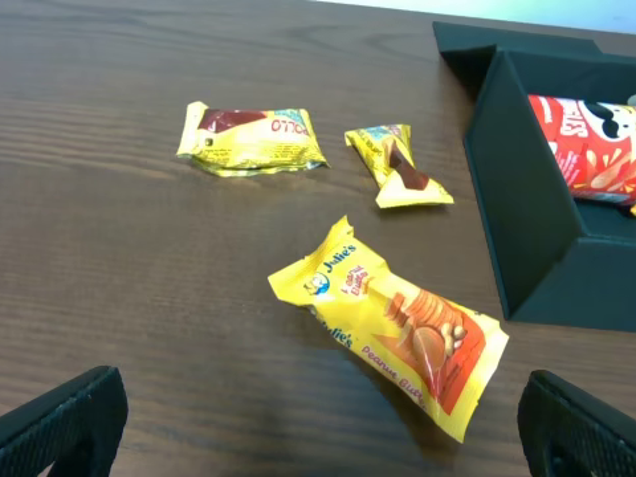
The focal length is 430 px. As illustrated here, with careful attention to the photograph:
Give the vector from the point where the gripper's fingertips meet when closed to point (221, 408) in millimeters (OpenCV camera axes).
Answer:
(-46, 49, 114)

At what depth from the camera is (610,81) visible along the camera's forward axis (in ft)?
1.038

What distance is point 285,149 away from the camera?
0.310 m

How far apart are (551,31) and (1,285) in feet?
2.062

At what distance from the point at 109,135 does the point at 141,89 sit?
0.231ft

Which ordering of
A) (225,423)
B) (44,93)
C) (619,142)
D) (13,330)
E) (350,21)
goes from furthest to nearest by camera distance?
(350,21)
(44,93)
(619,142)
(13,330)
(225,423)

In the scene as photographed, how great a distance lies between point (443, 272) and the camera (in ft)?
0.899

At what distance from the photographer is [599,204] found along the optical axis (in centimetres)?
32.2

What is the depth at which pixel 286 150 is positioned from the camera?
1.021 feet

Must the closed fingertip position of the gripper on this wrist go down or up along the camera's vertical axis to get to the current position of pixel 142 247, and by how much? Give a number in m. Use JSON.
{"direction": "up", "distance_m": 0.028}

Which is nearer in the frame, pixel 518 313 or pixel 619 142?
pixel 518 313

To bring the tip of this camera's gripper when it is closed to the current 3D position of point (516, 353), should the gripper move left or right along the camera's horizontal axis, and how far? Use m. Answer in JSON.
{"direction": "right", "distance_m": 0.112}

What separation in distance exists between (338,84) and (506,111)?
17.7 cm

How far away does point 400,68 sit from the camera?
1.453ft

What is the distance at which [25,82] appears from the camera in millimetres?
377

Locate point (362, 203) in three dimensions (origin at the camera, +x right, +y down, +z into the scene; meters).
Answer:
(0.032, -0.025, 0.309)

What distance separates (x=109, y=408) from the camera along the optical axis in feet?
0.295

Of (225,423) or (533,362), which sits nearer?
(225,423)

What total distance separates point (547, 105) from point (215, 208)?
0.756ft

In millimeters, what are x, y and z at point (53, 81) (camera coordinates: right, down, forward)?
(-236, -140, 382)

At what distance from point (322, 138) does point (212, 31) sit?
217mm

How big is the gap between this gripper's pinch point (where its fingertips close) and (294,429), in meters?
0.125

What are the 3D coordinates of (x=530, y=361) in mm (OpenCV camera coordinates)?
(118, 68, 238)

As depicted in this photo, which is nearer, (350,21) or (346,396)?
(346,396)

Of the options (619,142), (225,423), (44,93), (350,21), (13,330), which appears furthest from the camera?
(350,21)

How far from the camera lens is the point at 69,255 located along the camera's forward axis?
0.858 feet

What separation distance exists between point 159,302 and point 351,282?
0.110 metres
